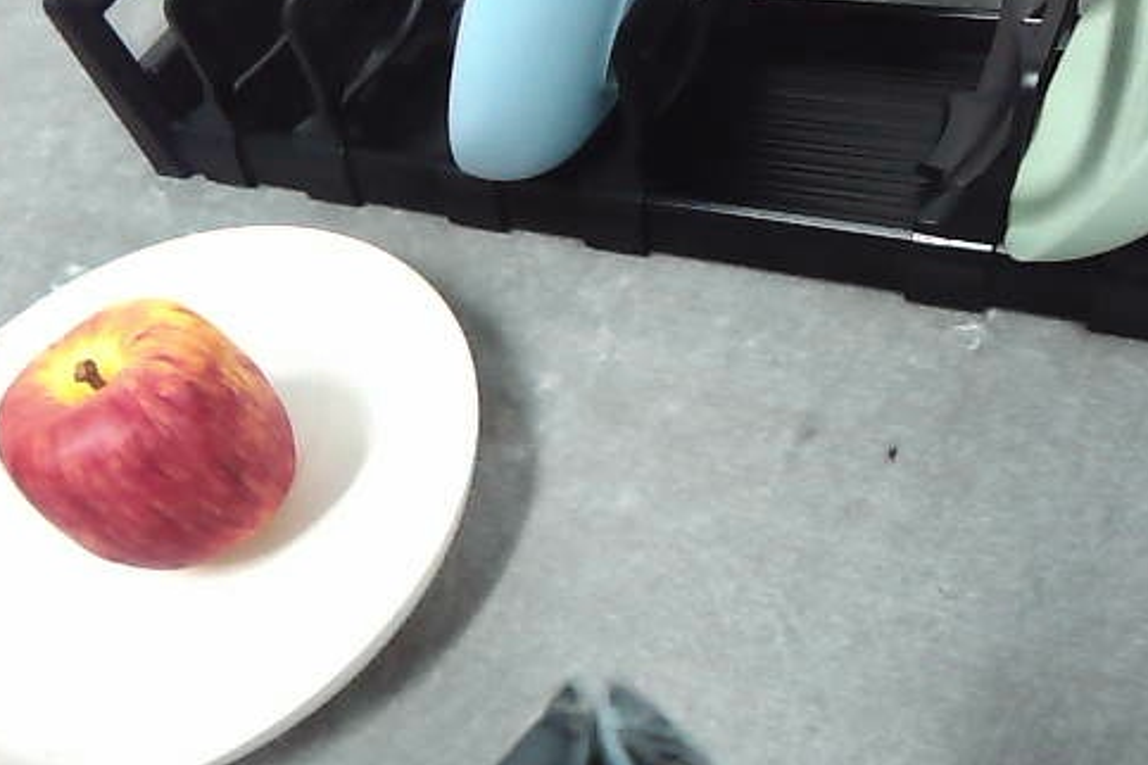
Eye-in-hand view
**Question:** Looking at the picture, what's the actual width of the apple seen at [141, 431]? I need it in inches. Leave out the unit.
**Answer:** 2.8

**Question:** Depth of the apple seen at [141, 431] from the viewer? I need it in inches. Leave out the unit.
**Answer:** 10.8

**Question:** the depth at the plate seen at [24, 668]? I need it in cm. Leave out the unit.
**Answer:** 30.8

